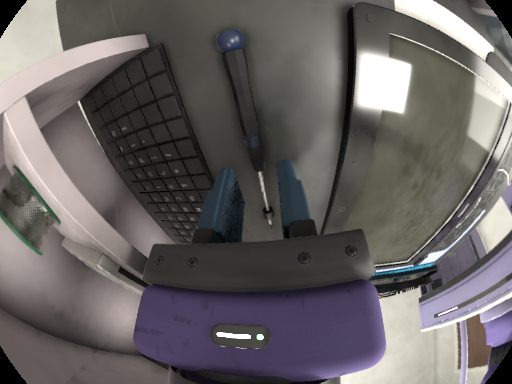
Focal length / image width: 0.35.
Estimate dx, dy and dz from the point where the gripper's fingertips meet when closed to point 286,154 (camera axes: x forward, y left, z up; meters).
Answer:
(0.006, -0.022, 0.023)

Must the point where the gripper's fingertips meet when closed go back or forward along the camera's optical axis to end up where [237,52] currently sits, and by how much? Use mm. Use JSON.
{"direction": "back", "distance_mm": 54}

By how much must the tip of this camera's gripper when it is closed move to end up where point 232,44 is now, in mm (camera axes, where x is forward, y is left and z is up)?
(-59, 15, 72)

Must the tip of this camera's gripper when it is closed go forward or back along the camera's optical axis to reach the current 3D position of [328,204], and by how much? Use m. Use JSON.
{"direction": "forward", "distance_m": 0.036}

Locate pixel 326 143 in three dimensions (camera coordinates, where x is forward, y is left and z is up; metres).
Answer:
(0.125, -0.053, 0.036)

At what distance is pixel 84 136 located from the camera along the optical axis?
12.5cm

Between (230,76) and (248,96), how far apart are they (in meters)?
0.017

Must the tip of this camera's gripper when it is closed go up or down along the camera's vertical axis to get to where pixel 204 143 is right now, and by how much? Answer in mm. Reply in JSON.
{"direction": "up", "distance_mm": 33}

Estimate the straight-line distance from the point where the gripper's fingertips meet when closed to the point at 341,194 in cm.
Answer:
7.2

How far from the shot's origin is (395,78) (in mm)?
72

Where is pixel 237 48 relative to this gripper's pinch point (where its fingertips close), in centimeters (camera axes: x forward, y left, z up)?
(-5.5, 1.2, 7.3)

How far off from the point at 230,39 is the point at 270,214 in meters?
0.151

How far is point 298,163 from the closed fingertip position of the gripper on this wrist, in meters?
0.038

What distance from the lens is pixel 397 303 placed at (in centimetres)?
180.4

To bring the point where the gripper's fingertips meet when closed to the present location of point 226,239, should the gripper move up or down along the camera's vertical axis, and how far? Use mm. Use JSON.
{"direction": "down", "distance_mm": 31}

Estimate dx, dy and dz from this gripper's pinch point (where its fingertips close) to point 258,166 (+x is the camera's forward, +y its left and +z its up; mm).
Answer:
(4, 0, 13)

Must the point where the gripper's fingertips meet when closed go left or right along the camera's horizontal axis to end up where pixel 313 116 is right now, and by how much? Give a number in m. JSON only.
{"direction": "right", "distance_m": 0.037}

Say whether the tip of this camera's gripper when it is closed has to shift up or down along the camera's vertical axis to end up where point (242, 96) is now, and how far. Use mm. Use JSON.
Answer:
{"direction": "up", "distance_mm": 51}

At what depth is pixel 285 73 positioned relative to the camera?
0.093m
